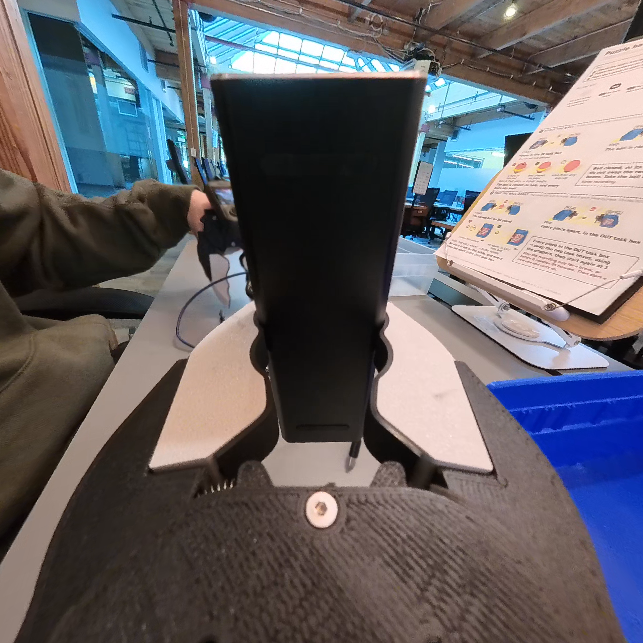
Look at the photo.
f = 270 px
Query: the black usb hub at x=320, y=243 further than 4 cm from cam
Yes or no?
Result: yes
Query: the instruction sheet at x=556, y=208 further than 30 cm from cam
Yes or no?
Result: yes
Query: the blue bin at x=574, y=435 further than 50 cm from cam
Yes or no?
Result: no
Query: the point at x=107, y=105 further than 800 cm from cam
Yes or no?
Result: no
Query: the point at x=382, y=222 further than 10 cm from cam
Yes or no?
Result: no
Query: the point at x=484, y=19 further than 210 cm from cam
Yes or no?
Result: yes
